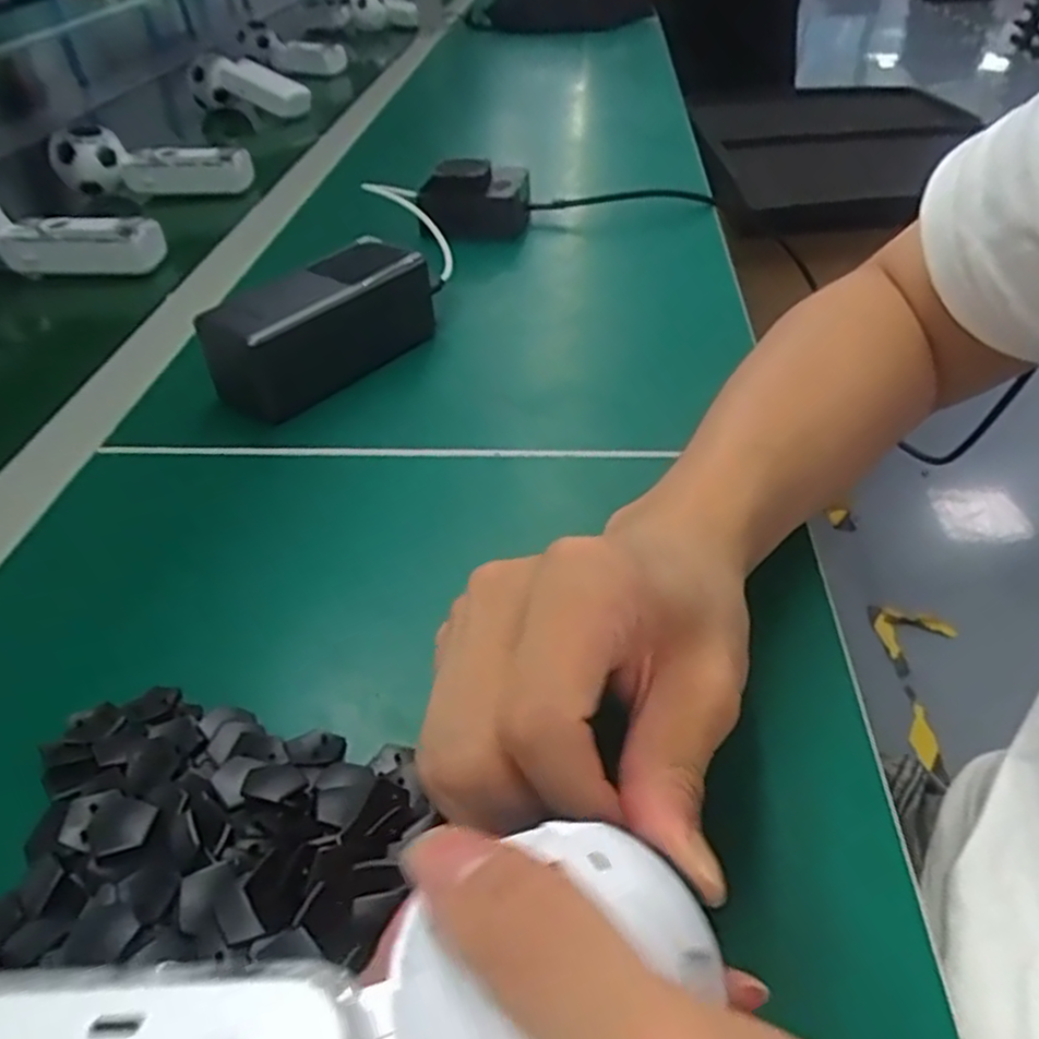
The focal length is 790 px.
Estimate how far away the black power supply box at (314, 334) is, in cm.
45.9
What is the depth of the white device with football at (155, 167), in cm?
80.3
